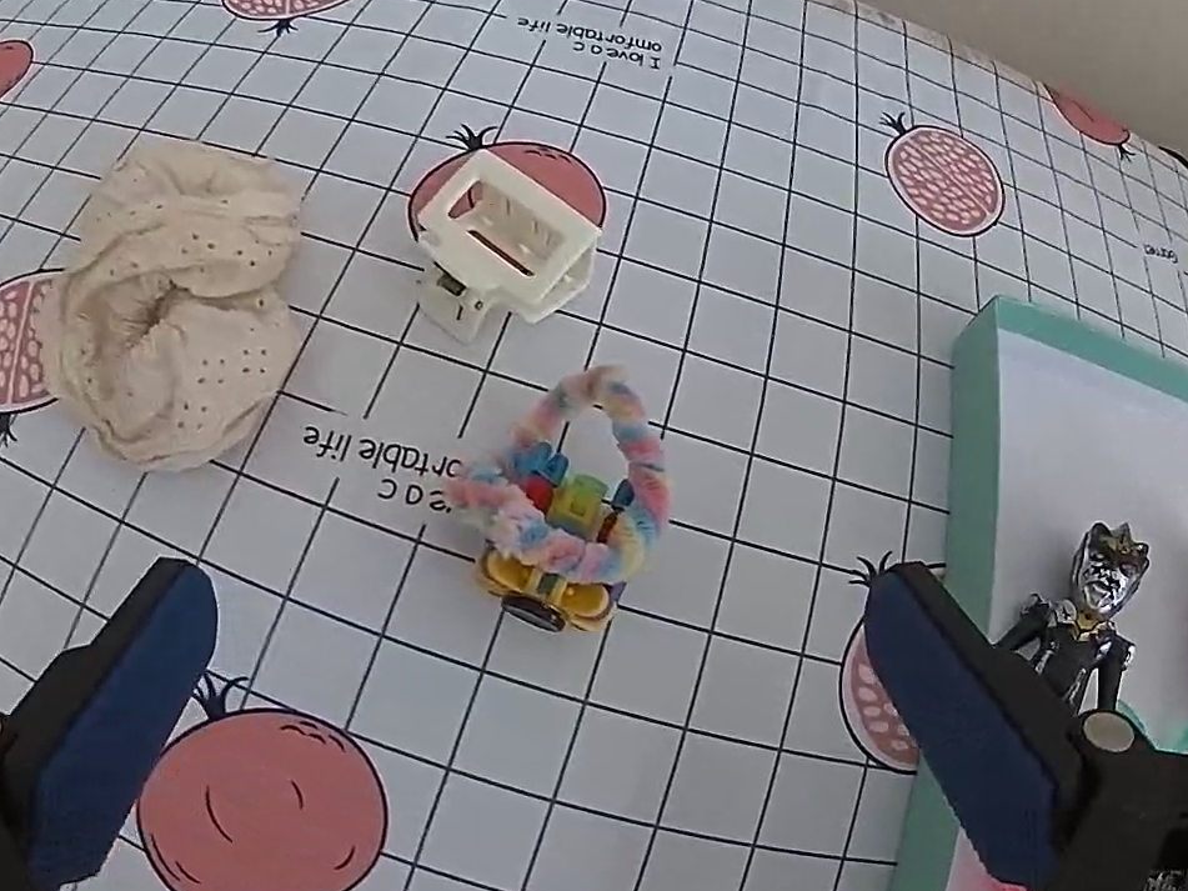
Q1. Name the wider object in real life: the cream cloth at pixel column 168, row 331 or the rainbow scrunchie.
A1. The cream cloth

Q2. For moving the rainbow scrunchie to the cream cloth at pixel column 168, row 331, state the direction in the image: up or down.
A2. Up

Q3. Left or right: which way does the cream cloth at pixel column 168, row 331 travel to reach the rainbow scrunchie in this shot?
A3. Right

